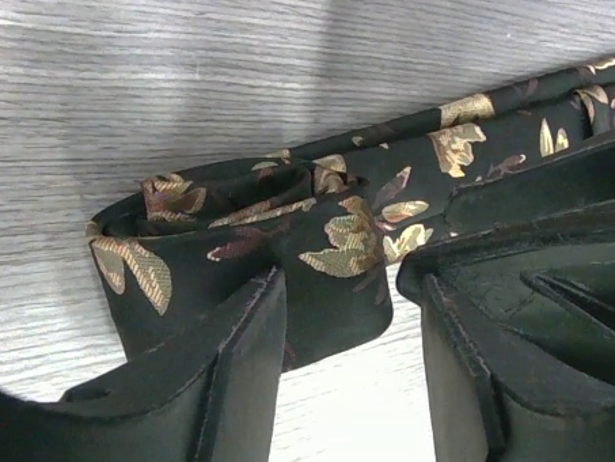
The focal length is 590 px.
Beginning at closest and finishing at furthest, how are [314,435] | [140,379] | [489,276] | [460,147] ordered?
[140,379] < [489,276] < [460,147] < [314,435]

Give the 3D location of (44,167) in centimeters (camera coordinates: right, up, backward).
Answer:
(-6.7, 1.6, -15.5)

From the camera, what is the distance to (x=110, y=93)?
0.157m

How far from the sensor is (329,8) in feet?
0.591

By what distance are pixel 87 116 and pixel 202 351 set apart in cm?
8.9

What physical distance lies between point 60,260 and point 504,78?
176 mm

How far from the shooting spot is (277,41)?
0.575 ft

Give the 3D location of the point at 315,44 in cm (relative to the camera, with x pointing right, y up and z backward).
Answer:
(0.3, 5.8, -18.2)

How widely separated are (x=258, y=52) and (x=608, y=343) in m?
0.123

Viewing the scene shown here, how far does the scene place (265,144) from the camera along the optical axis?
0.186m

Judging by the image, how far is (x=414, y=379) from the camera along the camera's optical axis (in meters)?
0.267

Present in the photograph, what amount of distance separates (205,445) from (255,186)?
9.7 cm

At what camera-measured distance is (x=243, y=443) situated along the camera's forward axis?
0.094m

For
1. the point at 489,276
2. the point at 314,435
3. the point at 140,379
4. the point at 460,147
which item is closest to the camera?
the point at 140,379

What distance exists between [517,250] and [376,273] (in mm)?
41

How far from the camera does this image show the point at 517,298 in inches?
5.44

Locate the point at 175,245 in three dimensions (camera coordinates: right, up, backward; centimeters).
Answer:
(-3.0, -0.3, -14.0)

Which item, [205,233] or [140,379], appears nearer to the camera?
[140,379]

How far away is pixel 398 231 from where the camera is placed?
0.683 feet

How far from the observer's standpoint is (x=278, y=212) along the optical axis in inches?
5.81

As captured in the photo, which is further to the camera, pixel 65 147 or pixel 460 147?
pixel 460 147

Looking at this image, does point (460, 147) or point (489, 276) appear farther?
point (460, 147)

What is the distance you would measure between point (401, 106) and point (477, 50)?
0.041 meters
